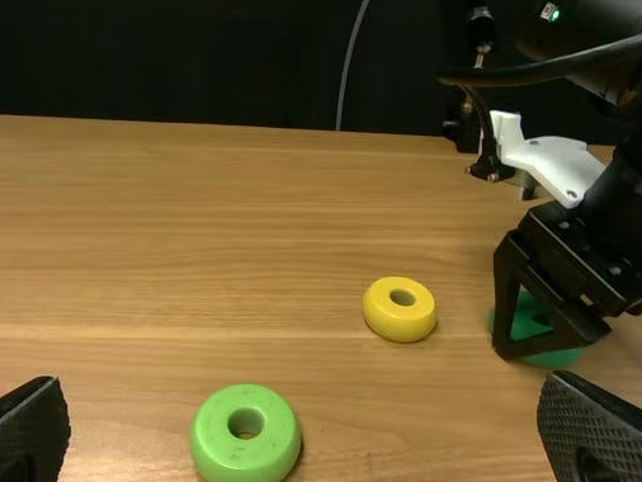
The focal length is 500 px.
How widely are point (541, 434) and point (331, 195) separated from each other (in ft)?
1.317

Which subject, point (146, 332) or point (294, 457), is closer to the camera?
point (294, 457)

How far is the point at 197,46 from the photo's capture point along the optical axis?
617 mm

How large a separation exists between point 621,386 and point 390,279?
0.500 ft

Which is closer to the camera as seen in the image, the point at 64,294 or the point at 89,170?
the point at 64,294

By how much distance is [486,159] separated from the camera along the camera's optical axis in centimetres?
31.1

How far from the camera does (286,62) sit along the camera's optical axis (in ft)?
2.104

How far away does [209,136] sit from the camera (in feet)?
1.854

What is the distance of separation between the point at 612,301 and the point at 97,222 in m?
0.358

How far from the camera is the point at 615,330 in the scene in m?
0.357

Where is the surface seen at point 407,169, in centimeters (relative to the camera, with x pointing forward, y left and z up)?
(54.6, -9.4, 7.9)

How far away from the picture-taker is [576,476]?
0.074 m

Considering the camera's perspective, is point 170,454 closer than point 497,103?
Yes

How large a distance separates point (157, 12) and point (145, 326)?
1.472 feet

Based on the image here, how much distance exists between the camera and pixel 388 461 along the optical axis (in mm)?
252

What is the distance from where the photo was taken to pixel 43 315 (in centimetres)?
30.5

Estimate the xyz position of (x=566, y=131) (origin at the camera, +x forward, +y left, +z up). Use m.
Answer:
(0.767, -0.374, 0.168)

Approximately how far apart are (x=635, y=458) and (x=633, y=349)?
0.328 metres

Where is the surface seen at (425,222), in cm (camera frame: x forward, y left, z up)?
(45.4, -9.4, 1.7)

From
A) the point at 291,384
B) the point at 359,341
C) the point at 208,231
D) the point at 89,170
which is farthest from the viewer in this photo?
the point at 89,170

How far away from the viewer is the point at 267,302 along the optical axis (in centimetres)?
34.0

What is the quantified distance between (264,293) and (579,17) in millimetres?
241

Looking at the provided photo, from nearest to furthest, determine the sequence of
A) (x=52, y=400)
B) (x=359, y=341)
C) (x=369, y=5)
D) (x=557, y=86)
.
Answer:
1. (x=52, y=400)
2. (x=359, y=341)
3. (x=369, y=5)
4. (x=557, y=86)
